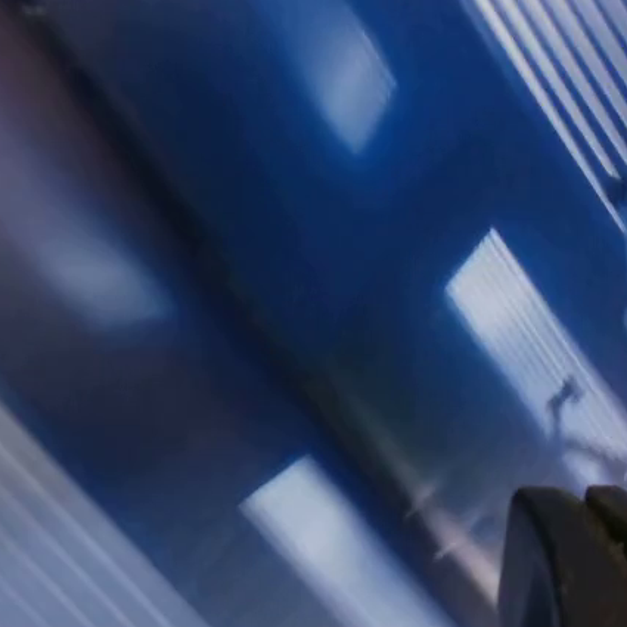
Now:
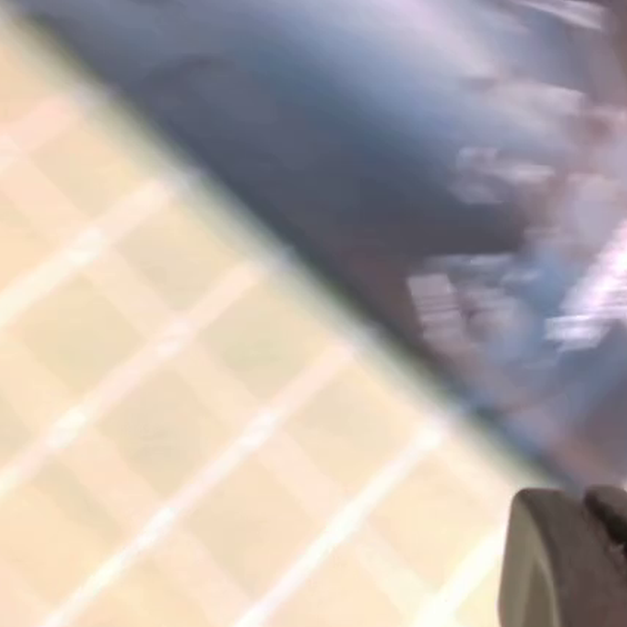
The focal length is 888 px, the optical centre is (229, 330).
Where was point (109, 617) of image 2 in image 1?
out of view
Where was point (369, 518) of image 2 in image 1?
out of view
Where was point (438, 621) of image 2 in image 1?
out of view
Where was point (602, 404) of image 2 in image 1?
hidden
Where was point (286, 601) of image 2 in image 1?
out of view
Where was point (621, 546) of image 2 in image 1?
on the gripper
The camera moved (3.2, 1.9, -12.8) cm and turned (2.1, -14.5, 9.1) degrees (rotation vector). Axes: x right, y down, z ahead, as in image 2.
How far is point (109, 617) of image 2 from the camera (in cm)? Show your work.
Same point in image 1: out of view, so can't triangulate
Depth ≈ 28.2 cm
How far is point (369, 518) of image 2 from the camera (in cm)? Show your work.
Same point in image 1: out of view, so can't triangulate
Depth ≈ 31.6 cm
